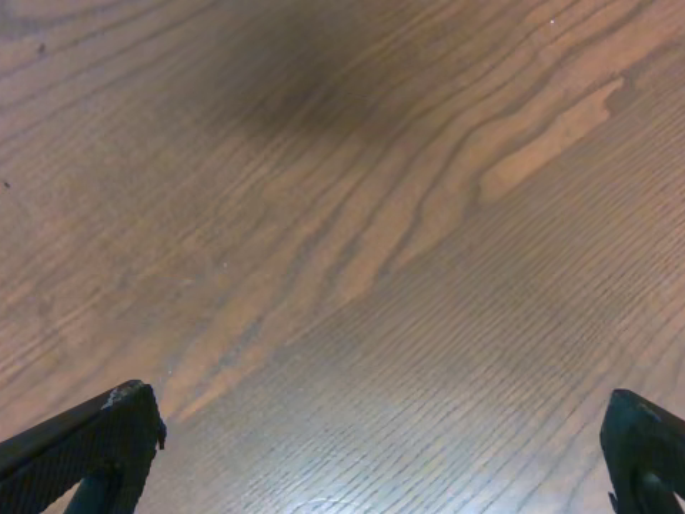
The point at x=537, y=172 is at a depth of 28.0cm.
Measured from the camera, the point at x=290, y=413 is 27.4cm away.
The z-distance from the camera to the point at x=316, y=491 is 26.9cm.
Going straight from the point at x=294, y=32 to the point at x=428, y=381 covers 23.2cm.
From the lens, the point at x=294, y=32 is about 29.3cm away.
